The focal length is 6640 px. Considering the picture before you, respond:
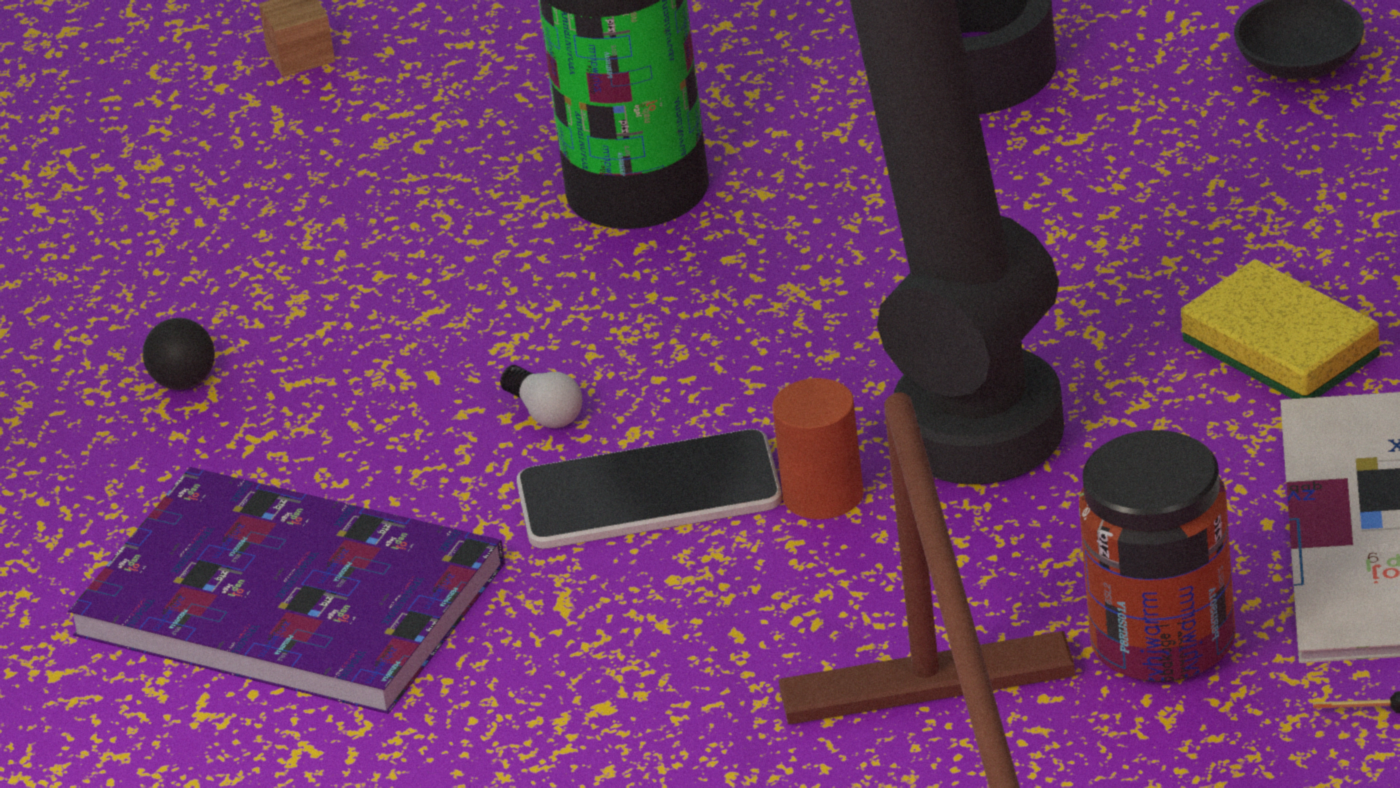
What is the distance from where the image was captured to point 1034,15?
4069 millimetres

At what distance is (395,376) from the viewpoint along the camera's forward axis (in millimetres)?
3922

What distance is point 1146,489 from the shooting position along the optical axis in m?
3.57

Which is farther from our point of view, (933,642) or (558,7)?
(558,7)

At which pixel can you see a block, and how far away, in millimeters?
(296, 34), 4171 millimeters

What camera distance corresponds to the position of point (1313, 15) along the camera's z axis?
161.53 inches

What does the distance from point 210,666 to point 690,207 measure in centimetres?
48.5

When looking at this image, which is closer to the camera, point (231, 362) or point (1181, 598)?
point (1181, 598)

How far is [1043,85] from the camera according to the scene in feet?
13.42

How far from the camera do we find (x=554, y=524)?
3.78 m

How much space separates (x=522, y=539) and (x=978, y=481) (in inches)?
10.31

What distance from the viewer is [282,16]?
13.701 feet

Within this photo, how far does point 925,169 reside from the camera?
3.68 meters

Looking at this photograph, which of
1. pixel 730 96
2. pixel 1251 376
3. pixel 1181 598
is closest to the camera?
pixel 1181 598

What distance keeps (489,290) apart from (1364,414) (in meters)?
0.55

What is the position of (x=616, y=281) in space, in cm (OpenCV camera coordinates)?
(-5.0, -6.7, 397.5)

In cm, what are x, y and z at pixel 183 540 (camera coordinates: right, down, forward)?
(-29.5, 8.4, 378.7)

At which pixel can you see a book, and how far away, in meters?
(288,589), 3.742 meters

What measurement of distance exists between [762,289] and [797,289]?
0.069ft
